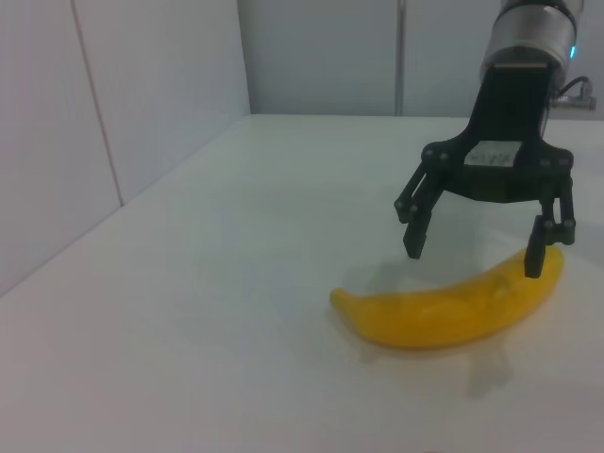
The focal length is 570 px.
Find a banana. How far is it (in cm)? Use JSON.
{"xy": [444, 316], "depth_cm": 38.0}
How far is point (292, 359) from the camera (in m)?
0.39
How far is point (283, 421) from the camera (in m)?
0.34
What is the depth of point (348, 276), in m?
0.47
